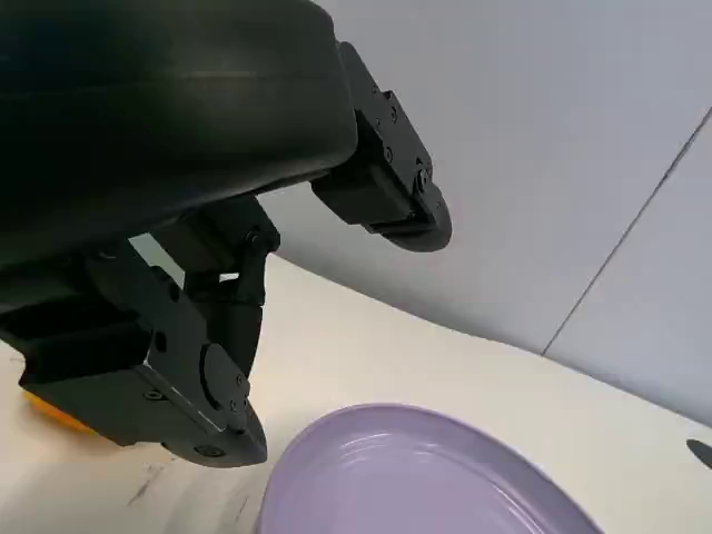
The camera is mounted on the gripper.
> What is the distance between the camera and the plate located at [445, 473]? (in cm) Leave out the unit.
27.4
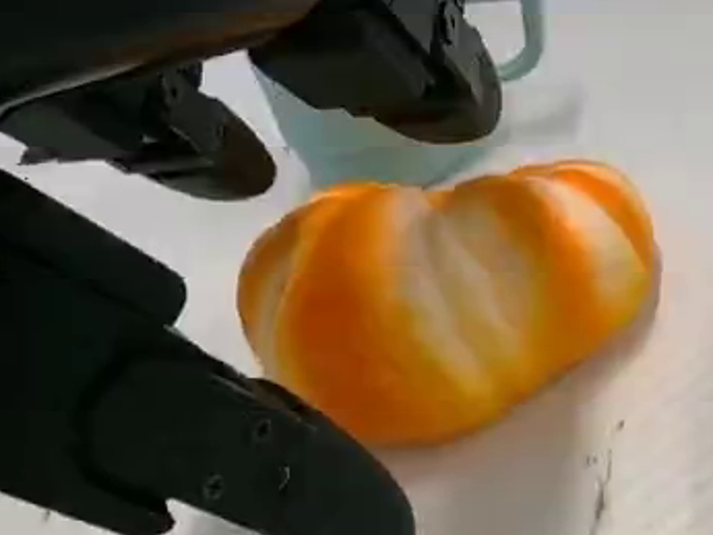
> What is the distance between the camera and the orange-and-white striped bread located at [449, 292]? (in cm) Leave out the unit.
17.7
